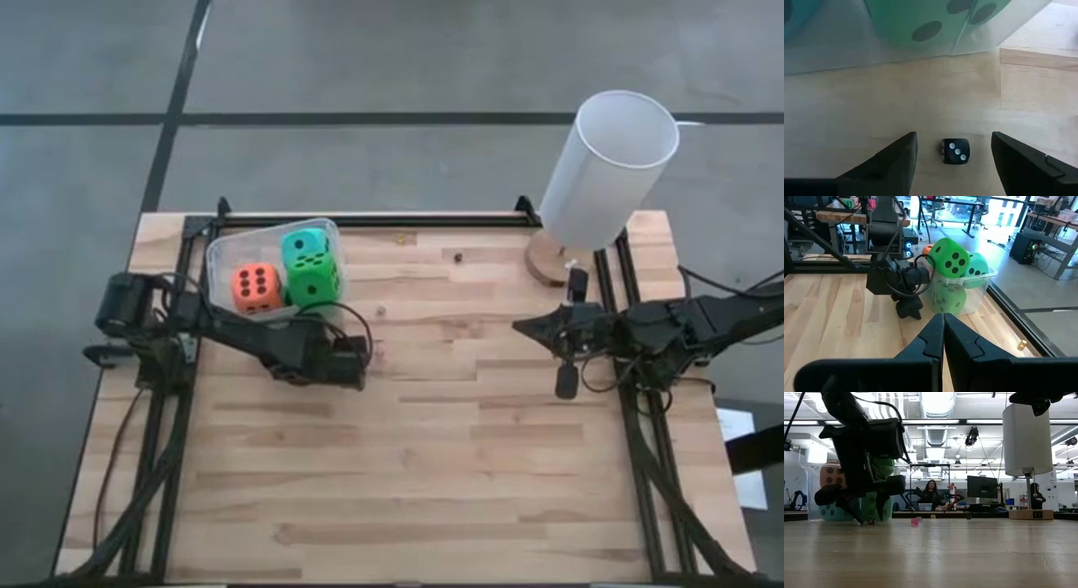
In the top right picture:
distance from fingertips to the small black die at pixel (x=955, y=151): 0.9 centimetres
